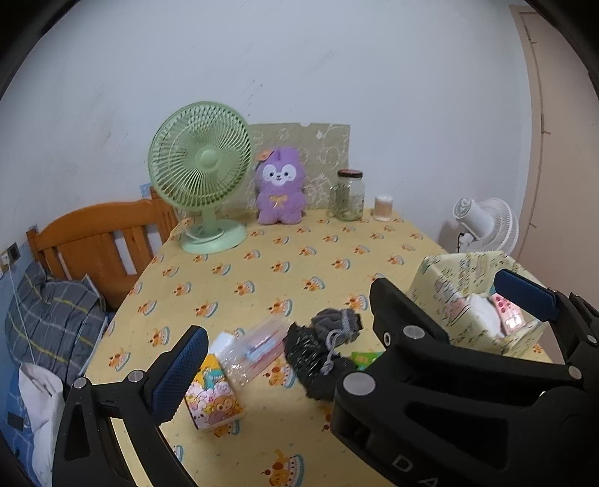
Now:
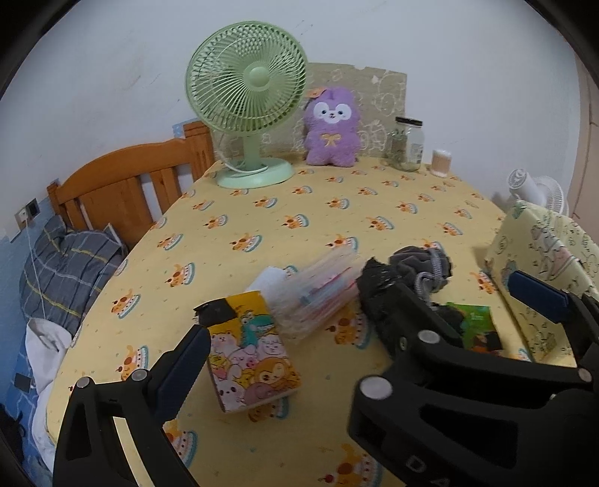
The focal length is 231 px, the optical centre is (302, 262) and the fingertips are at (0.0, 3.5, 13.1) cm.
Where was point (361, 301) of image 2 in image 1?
[285, 355]
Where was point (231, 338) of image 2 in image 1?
[198, 384]
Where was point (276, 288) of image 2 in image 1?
[227, 349]
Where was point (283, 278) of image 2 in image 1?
[232, 340]
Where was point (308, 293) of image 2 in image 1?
[249, 351]
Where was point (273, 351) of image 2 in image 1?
[224, 391]
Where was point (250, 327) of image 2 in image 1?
[209, 377]
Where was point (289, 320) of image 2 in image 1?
[236, 370]
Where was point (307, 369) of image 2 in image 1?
[249, 402]
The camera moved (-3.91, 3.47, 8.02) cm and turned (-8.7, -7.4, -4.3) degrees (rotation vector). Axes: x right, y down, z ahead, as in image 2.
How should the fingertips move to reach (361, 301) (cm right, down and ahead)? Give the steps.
In image 1: (285, 355)
Lens distortion: too large to triangulate
Depth ≈ 18.0 cm
Right of the camera ≈ 4.8 cm
Down from the camera ≈ 3.2 cm
Offset = (right, down, depth) - fingertips = (4.8, 3.2, 18.0) - (0.0, 3.5, 13.1) = (4.8, -0.3, 4.9) cm
If I closed now, would that point be between the fingertips? no
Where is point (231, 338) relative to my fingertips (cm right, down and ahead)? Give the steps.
In image 1: (198, 384)
Lens distortion: too large to triangulate
Depth ≈ 13.2 cm
Right of the camera ≈ -4.4 cm
Down from the camera ≈ 4.7 cm
Offset = (right, down, depth) - fingertips = (-4.4, 4.7, 13.2) - (0.0, 3.5, 13.1) = (-4.4, 1.2, 0.1) cm
If I closed now, would that point be between the fingertips? maybe
